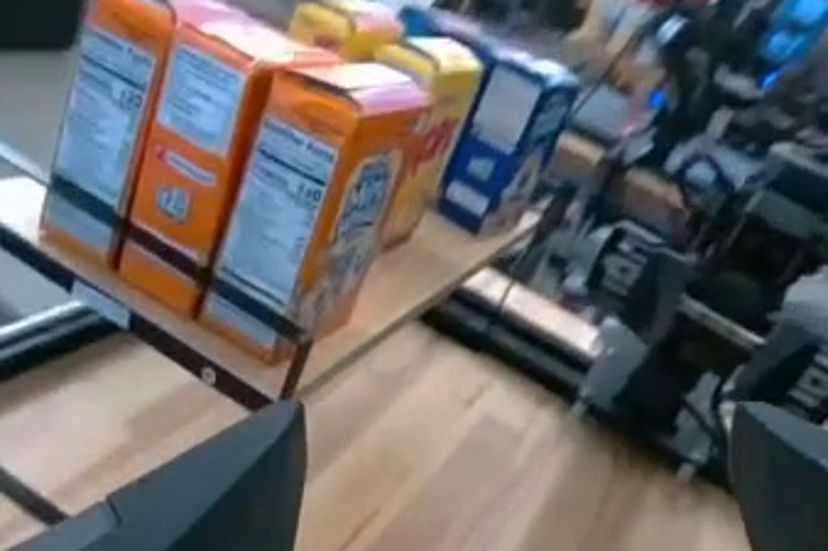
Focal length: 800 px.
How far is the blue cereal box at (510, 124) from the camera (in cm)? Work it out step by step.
Actual span ≈ 13.1 cm
Edges: (498, 229), (519, 51)
Apparent span = sqrt((519 - 498)^2 + (229 - 51)^2) = 179 px
Depth = focal length * actual span / apparent span = 800 * 13.1 / 179 = 58.5 cm
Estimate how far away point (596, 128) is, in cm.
199.8
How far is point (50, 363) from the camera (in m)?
0.520
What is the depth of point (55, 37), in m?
3.425
